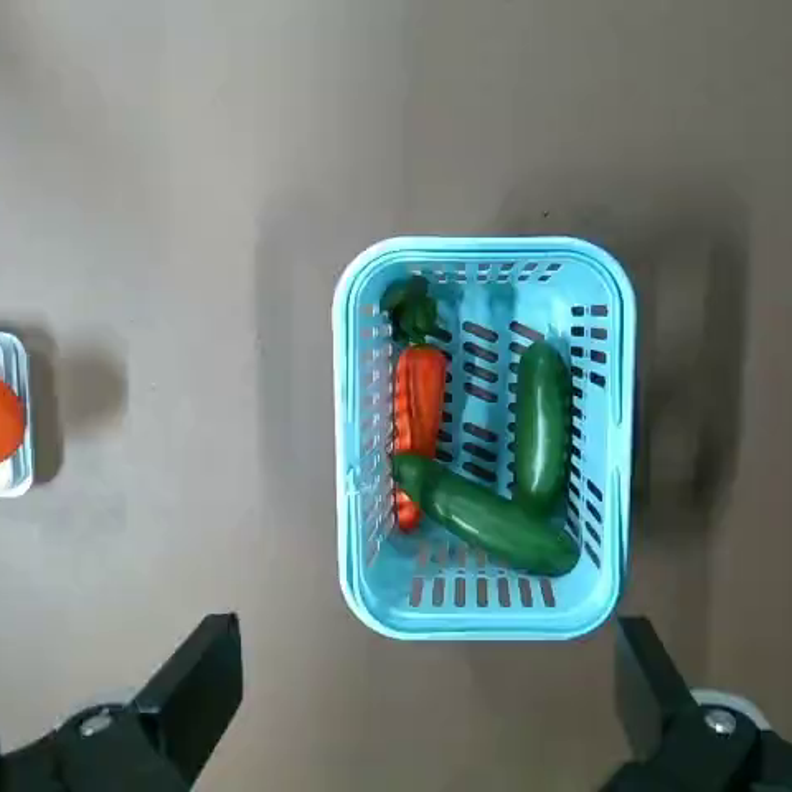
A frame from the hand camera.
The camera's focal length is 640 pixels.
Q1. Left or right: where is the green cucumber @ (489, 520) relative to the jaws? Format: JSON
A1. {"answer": "right"}

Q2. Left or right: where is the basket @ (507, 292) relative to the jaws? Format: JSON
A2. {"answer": "right"}

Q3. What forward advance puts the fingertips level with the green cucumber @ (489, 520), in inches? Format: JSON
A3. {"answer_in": 13.6}

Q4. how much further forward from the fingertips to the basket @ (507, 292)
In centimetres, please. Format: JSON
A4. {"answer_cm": 42.2}

